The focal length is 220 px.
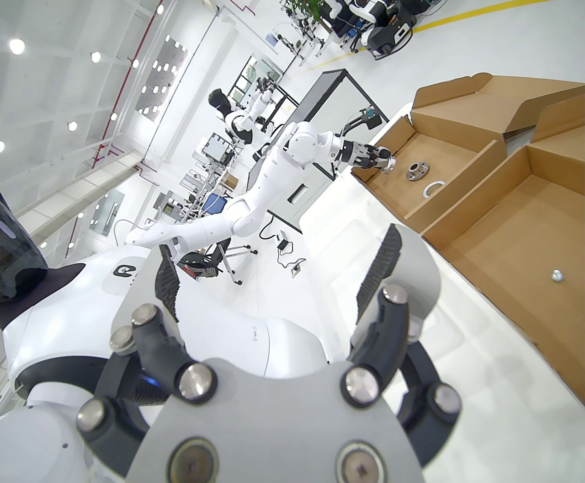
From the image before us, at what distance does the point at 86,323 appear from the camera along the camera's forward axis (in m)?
0.31

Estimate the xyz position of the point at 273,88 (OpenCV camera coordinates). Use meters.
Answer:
(-0.069, -1.383, 2.028)

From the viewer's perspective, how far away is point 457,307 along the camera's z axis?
348mm

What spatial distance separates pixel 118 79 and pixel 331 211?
22.479 ft

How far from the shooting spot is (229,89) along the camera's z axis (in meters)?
5.21

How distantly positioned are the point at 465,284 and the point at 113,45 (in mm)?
6926

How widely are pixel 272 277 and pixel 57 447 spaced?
2.50m

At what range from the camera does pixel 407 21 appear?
243.5 centimetres

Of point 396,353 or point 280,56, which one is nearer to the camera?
point 396,353

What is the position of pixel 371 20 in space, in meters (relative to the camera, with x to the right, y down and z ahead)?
(1.070, -2.506, 2.372)

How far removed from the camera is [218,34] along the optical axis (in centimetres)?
474.7

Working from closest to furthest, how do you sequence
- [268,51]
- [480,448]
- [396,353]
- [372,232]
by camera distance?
1. [396,353]
2. [480,448]
3. [372,232]
4. [268,51]

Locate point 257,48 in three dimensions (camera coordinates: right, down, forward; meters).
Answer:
(-0.528, -4.218, 4.795)

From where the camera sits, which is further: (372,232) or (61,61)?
(61,61)

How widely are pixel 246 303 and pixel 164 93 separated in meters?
5.57

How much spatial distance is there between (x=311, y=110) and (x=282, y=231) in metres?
1.78

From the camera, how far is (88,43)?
386.4cm

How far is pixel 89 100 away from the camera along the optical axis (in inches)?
181.71

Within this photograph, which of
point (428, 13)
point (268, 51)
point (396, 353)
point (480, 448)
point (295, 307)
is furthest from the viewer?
point (268, 51)

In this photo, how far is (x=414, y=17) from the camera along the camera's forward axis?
8.056 feet

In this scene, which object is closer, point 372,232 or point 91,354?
point 91,354

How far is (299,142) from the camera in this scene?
554 millimetres

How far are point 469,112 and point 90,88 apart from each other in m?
6.68
